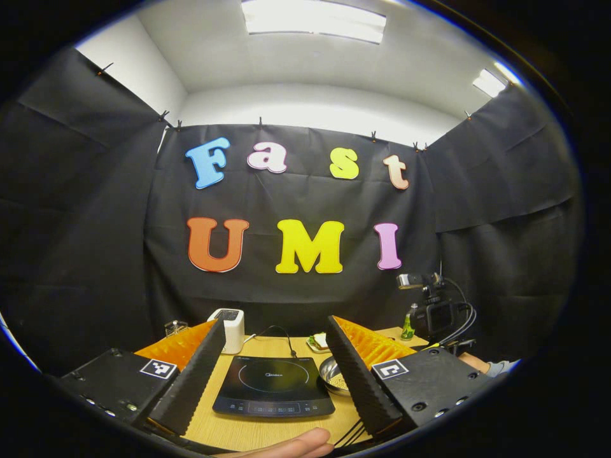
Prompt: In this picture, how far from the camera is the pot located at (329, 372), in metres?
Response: 0.435 m.

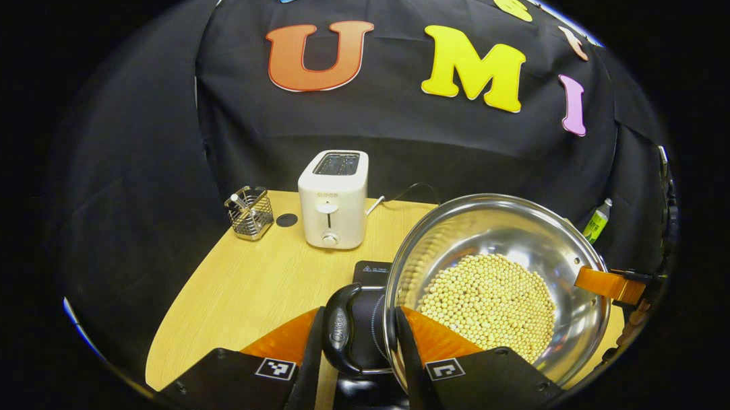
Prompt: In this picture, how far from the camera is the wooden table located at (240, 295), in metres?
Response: 0.299 m.

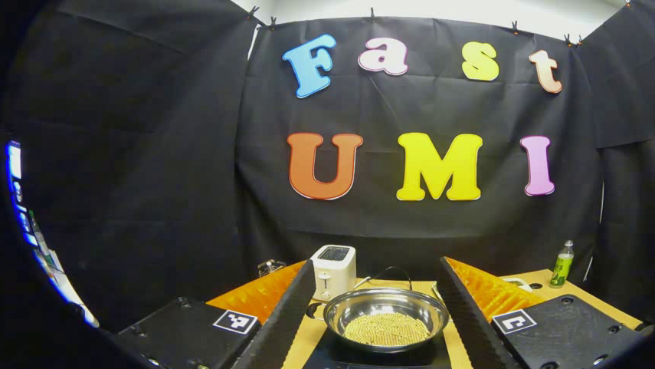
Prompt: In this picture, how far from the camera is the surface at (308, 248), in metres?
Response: 0.990 m.

